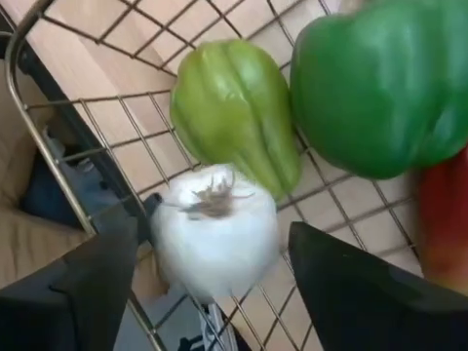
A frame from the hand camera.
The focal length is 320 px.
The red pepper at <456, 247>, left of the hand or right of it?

right

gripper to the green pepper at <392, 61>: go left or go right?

right

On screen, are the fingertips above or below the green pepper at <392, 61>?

below

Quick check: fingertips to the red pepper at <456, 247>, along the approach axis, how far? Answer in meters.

0.043 m

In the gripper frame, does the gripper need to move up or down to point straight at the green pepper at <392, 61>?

up

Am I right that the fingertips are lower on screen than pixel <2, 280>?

no

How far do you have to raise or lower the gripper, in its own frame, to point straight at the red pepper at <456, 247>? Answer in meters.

down: 0.035 m

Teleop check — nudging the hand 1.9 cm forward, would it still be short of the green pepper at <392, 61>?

yes

